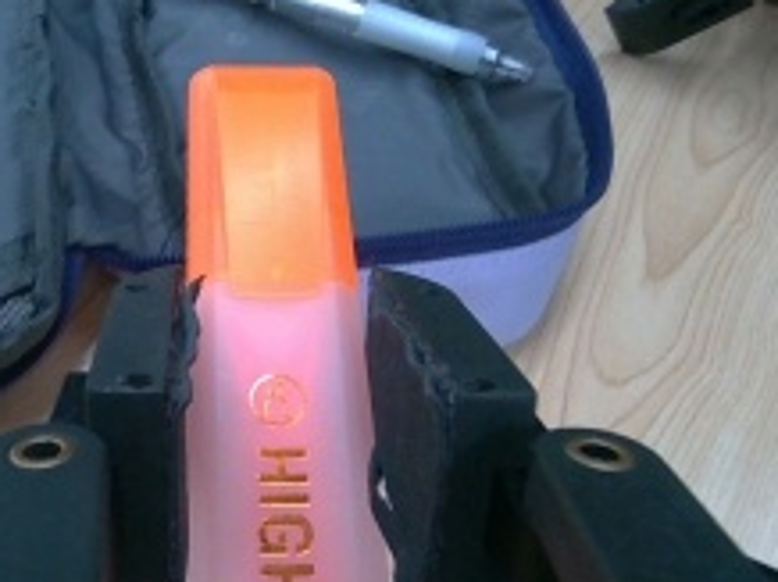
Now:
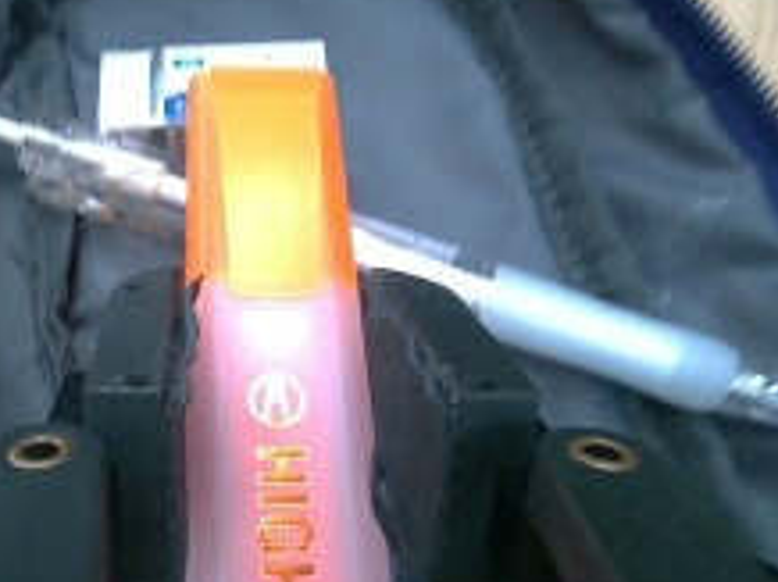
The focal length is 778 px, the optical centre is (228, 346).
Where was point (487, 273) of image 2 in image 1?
[363, 2]
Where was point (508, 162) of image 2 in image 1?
out of view
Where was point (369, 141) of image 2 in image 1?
out of view
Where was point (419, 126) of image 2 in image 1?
out of view
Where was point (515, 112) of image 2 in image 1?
out of view
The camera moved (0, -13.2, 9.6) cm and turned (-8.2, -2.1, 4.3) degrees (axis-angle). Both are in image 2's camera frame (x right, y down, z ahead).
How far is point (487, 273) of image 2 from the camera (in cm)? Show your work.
Match in image 1: (363, 2)
Lens distortion: small
With the camera's turn undone = (363, 2) rotated by (8.2, 2.1, -4.3) degrees = (372, -156)
Shift in y = -156 - 273 = -429 px
Pixels from centre = -156 - 346 = -502 px
Depth = (focal length · move down - pixels from centre · move ahead) / shift = (778 · (-13.2) - (-502) · 9.6) / (-429) = (-10269.6 - (-4819.2)) / (-429) = -5450.4 / (-429) = 12.7 cm
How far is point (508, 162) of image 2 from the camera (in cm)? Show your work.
Match in image 1: out of view, so can't triangulate
Estimated depth ≈ 14.3 cm
